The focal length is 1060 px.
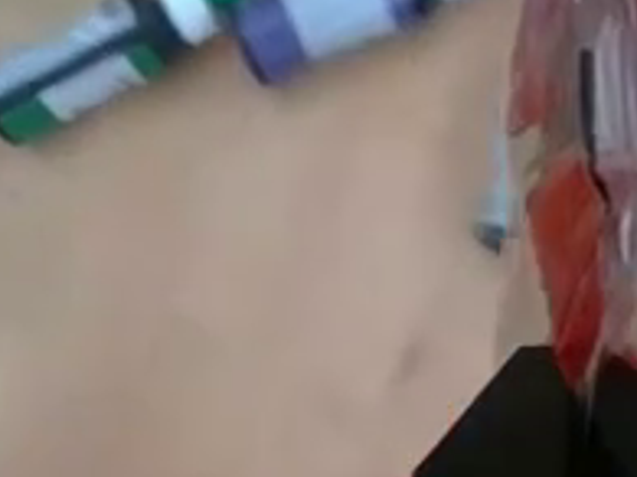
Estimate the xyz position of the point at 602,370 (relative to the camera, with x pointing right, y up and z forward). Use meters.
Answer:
(0.026, -0.012, 0.095)

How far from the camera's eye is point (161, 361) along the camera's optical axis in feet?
1.382

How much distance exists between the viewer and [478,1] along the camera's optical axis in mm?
433

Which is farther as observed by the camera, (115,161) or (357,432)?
(115,161)

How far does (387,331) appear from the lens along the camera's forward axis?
16.03 inches

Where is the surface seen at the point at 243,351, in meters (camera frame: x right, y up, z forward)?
(-0.027, -0.043, 0.416)

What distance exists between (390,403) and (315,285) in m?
0.055

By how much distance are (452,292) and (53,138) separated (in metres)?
0.178

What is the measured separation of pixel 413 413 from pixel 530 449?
0.323m

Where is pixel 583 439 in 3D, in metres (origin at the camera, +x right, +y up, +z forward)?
(0.022, -0.016, 0.084)

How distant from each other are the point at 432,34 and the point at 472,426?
0.366 meters

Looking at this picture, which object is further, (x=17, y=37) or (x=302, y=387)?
(x=17, y=37)

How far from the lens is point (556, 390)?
9.1cm

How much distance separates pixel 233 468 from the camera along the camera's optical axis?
405 millimetres

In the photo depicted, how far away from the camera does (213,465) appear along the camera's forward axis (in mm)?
407

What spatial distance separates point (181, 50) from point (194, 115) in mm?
27

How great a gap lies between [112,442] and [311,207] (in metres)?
0.117

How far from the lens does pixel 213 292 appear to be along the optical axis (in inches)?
16.70

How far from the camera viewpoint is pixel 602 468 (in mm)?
81

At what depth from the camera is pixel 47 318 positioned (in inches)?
17.10
